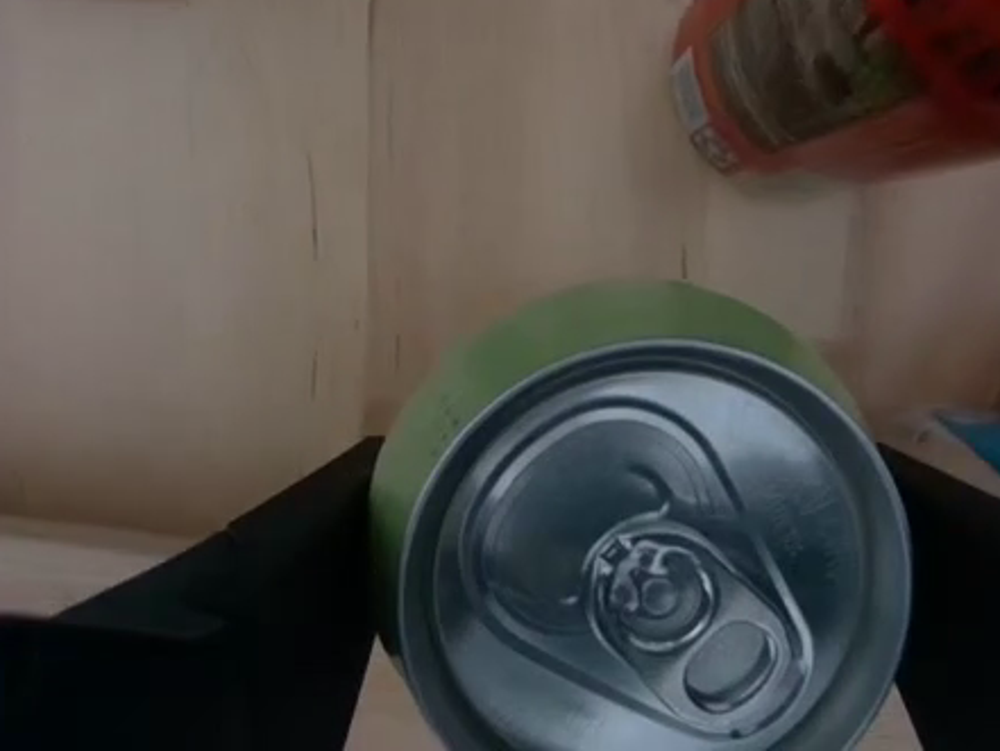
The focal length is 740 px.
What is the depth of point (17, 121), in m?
0.19
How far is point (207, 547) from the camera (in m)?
0.07
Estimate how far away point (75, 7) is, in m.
0.19
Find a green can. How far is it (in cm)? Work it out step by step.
Location: (642, 559)
Edges: (373, 517), (901, 517)
Apparent size = 901 − 373 = 528 px
Physical size ≈ 6.0 cm
Depth = focal length × physical size / apparent size = 740 × 6.0 / 528 = 8.4 cm
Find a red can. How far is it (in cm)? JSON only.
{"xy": [890, 55], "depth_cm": 9.9}
